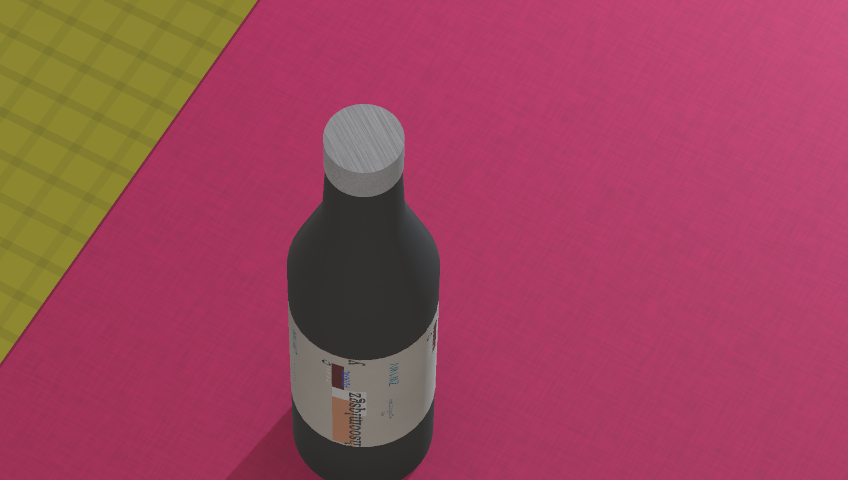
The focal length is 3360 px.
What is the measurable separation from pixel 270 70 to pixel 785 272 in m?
0.251

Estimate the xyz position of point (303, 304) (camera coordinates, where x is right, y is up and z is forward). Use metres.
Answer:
(-0.047, -0.025, 1.302)

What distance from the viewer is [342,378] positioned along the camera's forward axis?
4.372ft

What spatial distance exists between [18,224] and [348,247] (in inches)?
43.23

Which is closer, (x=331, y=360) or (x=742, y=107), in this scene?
(x=331, y=360)

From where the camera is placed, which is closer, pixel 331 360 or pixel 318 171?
pixel 331 360

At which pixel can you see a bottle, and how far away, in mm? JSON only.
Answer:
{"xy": [363, 310], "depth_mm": 1291}

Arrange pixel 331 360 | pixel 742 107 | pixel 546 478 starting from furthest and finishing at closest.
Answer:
pixel 742 107, pixel 546 478, pixel 331 360

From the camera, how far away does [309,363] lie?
4.390 ft

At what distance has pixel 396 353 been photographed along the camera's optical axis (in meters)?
1.319

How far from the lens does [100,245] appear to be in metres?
1.475

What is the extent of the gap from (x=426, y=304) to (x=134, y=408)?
0.185 m

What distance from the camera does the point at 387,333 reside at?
4.272 feet

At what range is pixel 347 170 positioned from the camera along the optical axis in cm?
122.6

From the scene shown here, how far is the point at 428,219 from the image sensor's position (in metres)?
1.484

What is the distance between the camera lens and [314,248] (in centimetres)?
128.6

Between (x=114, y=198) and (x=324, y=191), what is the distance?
1107 millimetres

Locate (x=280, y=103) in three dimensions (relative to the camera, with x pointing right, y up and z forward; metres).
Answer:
(-0.065, 0.062, 1.514)
